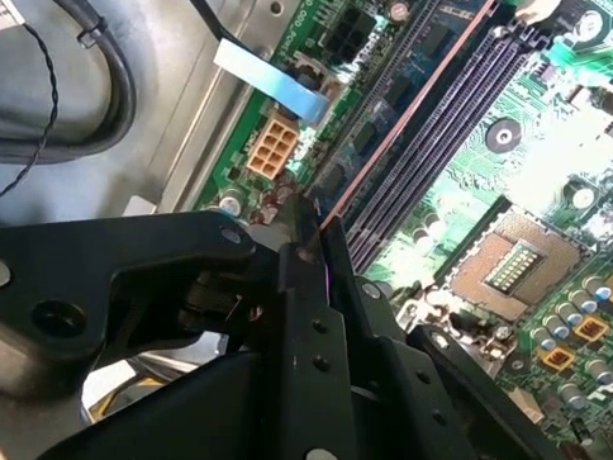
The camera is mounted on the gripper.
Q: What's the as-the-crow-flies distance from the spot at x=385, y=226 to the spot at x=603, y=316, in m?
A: 0.103 m
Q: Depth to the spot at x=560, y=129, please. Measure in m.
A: 0.170 m
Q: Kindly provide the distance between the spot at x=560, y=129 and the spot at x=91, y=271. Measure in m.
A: 0.156 m
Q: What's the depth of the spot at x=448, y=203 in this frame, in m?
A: 0.182 m
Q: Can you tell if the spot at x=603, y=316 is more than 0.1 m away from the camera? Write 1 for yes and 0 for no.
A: 1
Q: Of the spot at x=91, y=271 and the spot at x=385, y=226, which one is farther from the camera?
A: the spot at x=385, y=226
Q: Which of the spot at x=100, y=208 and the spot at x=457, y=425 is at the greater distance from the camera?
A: the spot at x=100, y=208
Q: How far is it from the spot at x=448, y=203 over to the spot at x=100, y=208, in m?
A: 0.132 m
